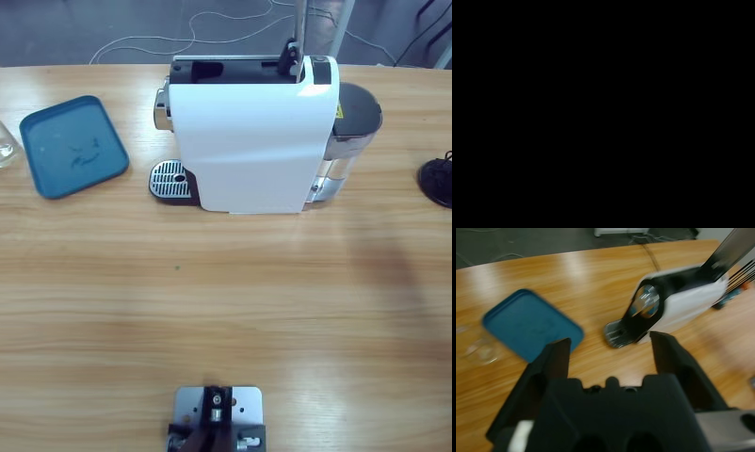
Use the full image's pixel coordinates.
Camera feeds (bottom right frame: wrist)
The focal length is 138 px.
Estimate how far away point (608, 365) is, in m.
0.406
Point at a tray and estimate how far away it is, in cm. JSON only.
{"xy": [531, 323], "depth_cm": 39.3}
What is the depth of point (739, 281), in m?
0.516
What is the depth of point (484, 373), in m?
0.332
